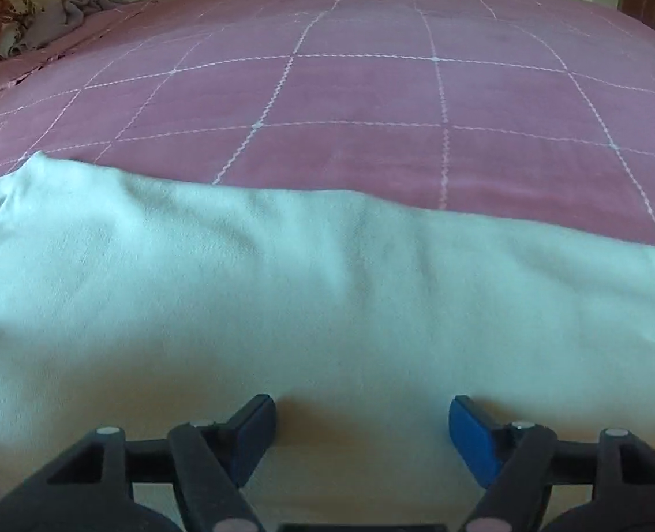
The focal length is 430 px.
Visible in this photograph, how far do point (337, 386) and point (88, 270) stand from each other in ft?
0.554

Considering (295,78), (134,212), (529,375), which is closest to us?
(529,375)

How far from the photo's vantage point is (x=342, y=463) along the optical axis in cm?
14.1

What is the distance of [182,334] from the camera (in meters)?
0.189

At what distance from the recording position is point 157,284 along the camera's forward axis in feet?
0.698

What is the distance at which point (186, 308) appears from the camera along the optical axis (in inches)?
7.84

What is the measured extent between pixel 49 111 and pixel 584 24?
93.8 centimetres

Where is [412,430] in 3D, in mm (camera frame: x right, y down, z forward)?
(30, 60, 147)

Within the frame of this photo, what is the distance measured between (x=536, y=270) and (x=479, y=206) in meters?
0.071

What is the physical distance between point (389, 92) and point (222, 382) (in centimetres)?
30.6

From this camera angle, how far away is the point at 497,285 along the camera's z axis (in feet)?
0.608

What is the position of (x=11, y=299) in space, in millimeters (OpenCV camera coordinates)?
(-203, 15, 220)

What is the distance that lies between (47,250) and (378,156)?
0.239 meters

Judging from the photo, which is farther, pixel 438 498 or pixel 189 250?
pixel 189 250

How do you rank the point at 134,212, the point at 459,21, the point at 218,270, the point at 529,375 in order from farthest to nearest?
the point at 459,21, the point at 134,212, the point at 218,270, the point at 529,375

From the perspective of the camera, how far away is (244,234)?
225mm

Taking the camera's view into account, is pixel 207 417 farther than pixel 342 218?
No

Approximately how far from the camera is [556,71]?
40.1cm

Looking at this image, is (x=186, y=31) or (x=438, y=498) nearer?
(x=438, y=498)

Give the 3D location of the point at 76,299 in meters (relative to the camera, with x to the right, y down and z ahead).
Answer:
(-0.143, 0.016, 0.214)

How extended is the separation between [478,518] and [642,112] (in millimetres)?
472

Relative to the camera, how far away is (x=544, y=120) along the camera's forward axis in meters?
0.326

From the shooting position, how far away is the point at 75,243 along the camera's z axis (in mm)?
247
